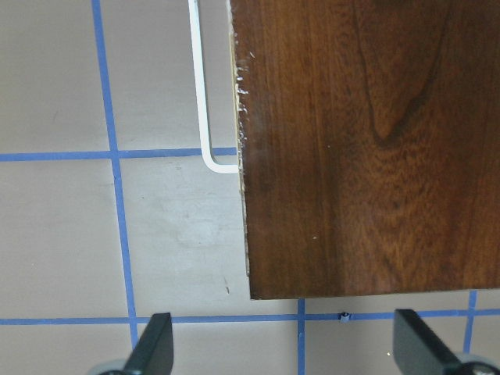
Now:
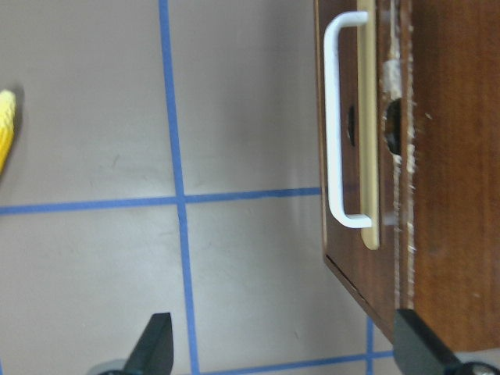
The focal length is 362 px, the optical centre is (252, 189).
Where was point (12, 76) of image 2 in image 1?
out of view
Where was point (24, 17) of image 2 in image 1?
out of view
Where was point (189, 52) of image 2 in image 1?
out of view
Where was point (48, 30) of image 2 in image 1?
out of view
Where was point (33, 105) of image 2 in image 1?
out of view
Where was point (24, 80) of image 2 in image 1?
out of view
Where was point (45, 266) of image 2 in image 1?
out of view
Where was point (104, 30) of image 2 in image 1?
out of view
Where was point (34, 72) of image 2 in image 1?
out of view
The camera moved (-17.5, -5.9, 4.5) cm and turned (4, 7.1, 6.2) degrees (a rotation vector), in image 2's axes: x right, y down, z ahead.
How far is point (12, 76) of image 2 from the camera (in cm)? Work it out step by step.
In image 1: out of view, so can't triangulate
Depth ≈ 35.2 cm
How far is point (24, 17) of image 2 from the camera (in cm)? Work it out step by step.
In image 1: out of view, so can't triangulate
Depth ≈ 34.7 cm
